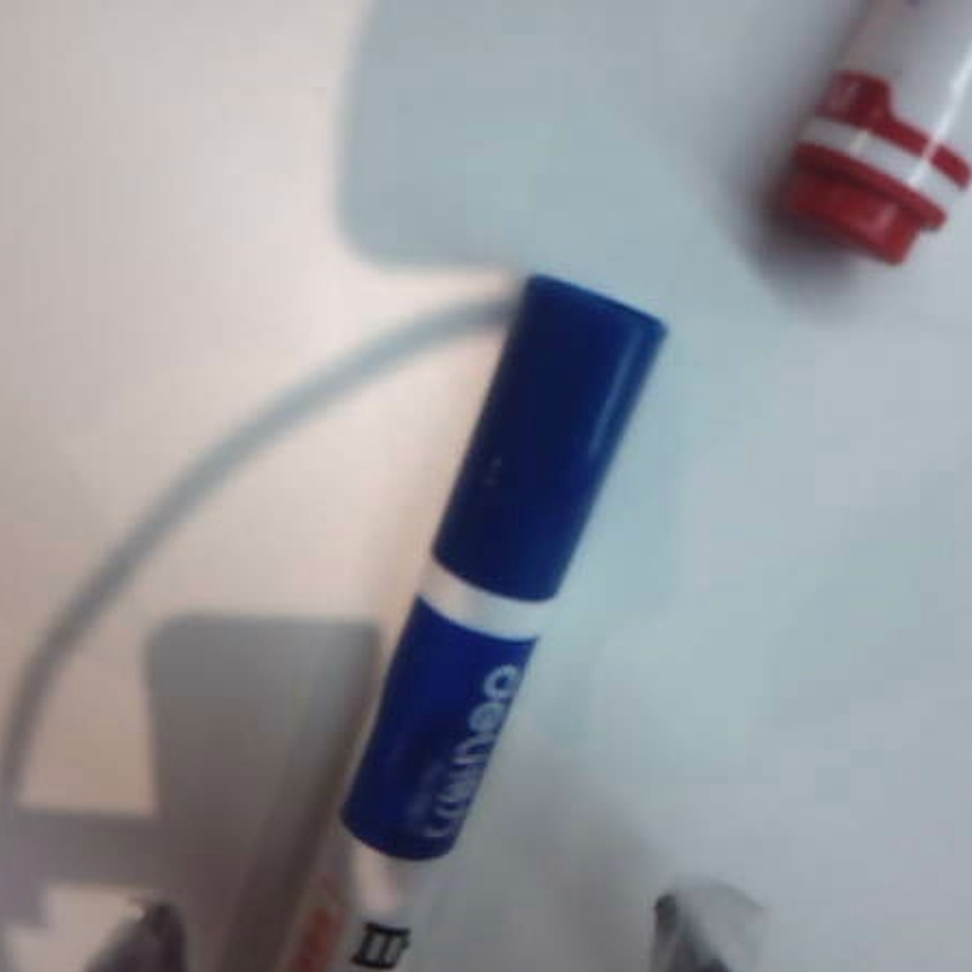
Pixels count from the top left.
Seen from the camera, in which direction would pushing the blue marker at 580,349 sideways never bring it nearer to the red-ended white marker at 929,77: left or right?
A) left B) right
A) left
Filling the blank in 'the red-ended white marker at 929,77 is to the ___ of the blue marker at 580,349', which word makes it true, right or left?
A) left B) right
B) right
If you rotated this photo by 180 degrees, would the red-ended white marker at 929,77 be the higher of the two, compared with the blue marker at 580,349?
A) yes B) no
B) no
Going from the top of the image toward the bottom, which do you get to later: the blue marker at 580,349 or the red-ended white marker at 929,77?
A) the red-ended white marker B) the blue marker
B) the blue marker
